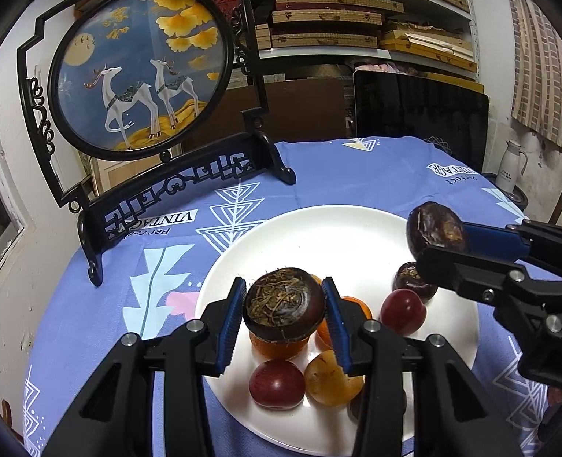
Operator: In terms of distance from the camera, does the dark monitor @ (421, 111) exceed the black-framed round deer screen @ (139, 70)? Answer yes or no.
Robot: yes
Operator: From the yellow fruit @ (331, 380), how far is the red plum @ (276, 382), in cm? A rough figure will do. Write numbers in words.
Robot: four centimetres
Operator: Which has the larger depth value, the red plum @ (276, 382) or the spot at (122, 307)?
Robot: the spot at (122, 307)
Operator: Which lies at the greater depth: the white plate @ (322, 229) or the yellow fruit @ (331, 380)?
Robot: the white plate
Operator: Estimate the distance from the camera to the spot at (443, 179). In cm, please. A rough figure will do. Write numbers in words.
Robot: thirty-four centimetres
